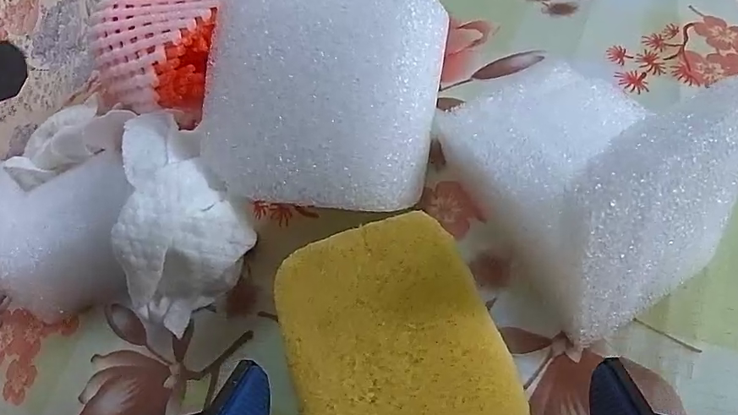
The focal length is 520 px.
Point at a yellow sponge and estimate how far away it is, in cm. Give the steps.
Position in the image: (409, 394)
Edge pixels: (295, 388), (496, 328)
Size in pixels = √((496 - 295)² + (388 - 328)²) = 210 px
Actual size ≈ 4.7 cm
Distance from the camera = focal length · actual size / size in pixels = 520 · 4.7 / 210 = 11.6 cm
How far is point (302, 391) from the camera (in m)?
0.111
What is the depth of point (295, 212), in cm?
18.5
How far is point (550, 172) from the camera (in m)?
0.125
